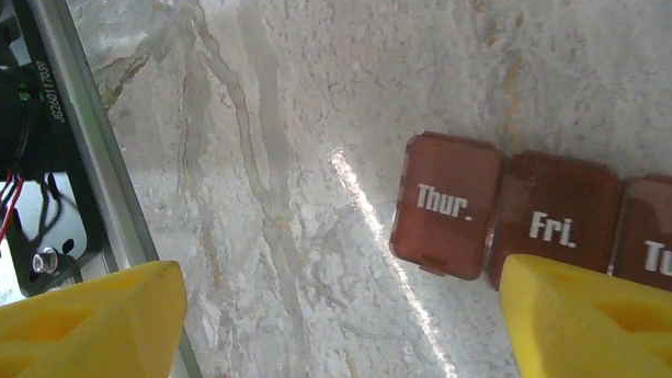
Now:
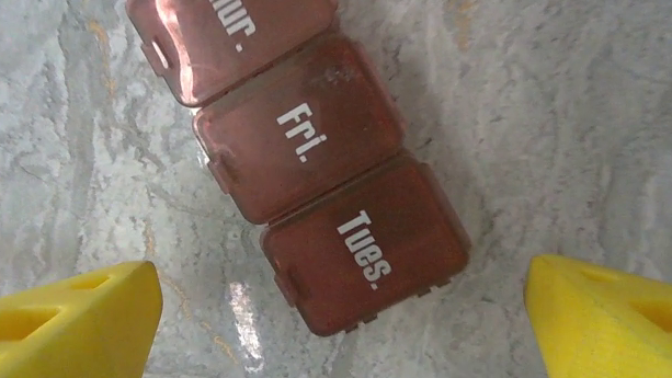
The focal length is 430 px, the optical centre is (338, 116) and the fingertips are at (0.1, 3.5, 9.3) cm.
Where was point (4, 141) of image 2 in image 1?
[249, 312]
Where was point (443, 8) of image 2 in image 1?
[495, 136]
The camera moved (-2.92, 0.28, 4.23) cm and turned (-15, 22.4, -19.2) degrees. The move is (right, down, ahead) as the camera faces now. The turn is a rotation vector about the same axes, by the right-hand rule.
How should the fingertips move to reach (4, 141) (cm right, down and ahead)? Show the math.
Same point in image 1: (249, 312)
Lens distortion: small
Corrected for the turn = (249, 312) rotated by (15, -22.4, 19.2) degrees = (13, 140)
Shift in x = 13 - 4 = 9 px, too small to triangulate
Depth by eye ≈ 11.8 cm
Right of the camera = (x - centre x) × depth / focal length = (4 - 338) × 11.8 / 430 = -9.2 cm
Down from the camera = (y - centre y) × depth / focal length = (141 - 116) × 11.8 / 430 = 0.7 cm
Offset = (right, down, depth) - fingertips = (-9.2, 0.7, 11.8) - (0.1, 3.5, 9.3) = (-9.3, -2.8, 2.5) cm
Would closing now pinch that exact spot? no
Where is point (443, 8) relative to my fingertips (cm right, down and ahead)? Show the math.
Same point in image 1: (495, 136)
Lens distortion: small
Corrected for the turn = (495, 136) rotated by (15, -22.4, 19.2) degrees = (327, 46)
Shift in x = 327 - 443 = -116 px
Pixels from centre = 327 - 338 = -11 px
Depth = (focal length × move right - pixels from centre × move ahead) / shift = (430 × (-2.92) - (-11) × 4.23) / (-116) = (-1255.6 - (-46.53)) / (-116) = -1209.07 / (-116) = 10.4 cm
Right of the camera = (x - centre x) × depth / focal length = (443 - 338) × 10.4 / 430 = 2.5 cm
Down from the camera = (y - centre y) × depth / focal length = (8 - 116) × 10.4 / 430 = -2.6 cm
Offset = (right, down, depth) - fingertips = (2.5, -2.6, 10.4) - (0.1, 3.5, 9.3) = (2.4, -6.1, 1.1) cm
Would closing now pinch that exact spot? no
